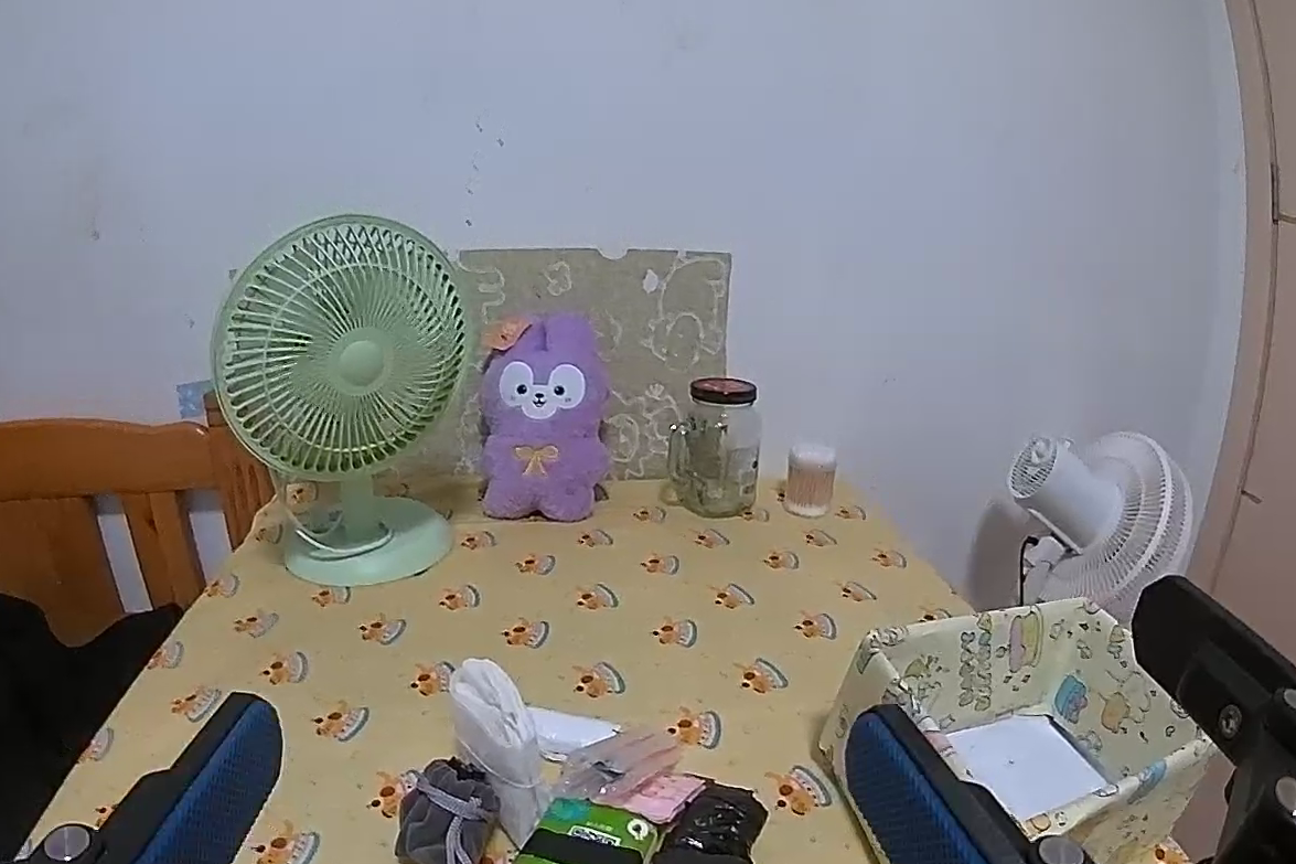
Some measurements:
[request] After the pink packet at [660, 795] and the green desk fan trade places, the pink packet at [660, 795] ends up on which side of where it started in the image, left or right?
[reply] Left
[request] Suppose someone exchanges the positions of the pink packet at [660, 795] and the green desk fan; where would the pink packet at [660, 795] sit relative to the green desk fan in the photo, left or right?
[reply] Left
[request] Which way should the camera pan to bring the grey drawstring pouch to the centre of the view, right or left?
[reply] Left
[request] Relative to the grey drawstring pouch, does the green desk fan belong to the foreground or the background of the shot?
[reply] The background
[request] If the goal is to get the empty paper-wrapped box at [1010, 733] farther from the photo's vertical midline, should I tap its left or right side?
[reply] Left
